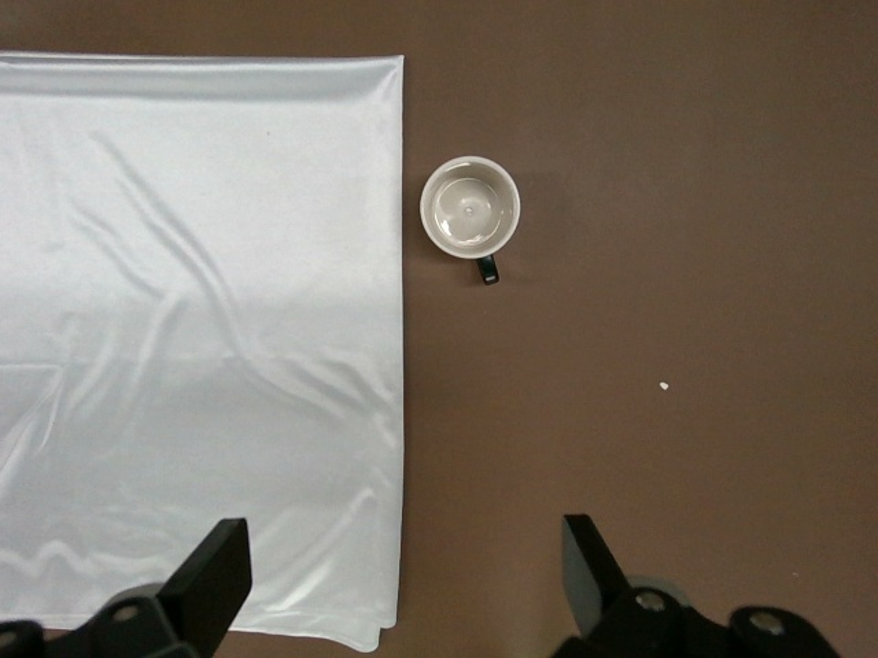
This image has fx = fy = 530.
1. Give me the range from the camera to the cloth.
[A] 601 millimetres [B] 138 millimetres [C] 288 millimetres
A
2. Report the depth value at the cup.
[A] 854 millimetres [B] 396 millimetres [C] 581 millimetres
C
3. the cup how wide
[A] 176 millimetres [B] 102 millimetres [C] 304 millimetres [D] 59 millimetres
B
